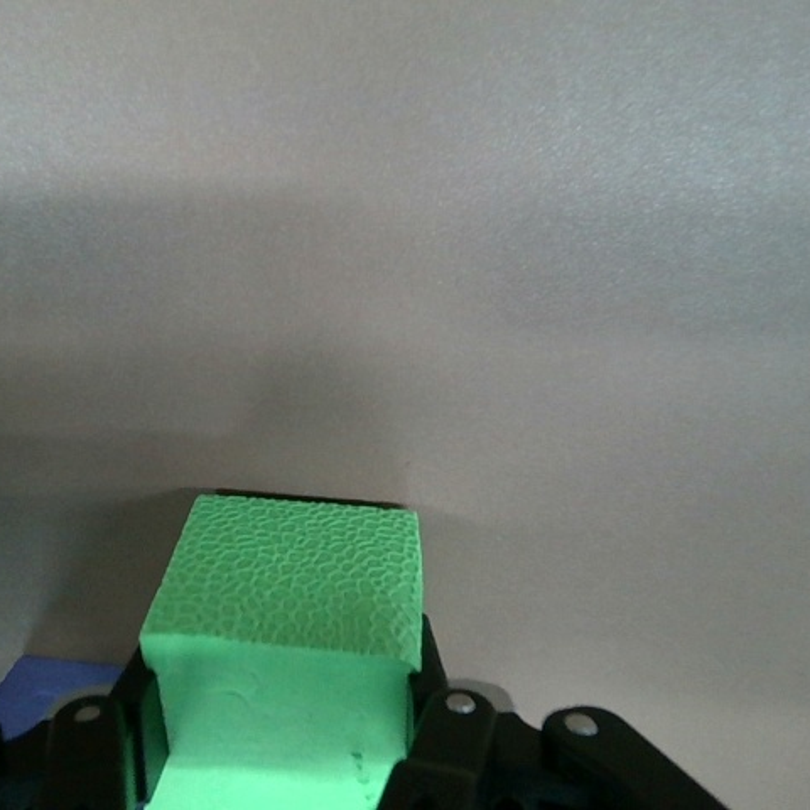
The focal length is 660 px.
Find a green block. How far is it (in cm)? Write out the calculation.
Pixel: (282, 633)
Opposite edges: (144, 653), (419, 653)
Apparent size = 419 - 144 = 275 px
Actual size: about 5.4 cm
Depth = focal length * actual size / apparent size = 660 * 5.4 / 275 = 13.0 cm
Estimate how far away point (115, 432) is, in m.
0.182
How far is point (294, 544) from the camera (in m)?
0.154
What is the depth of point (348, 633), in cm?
12.7
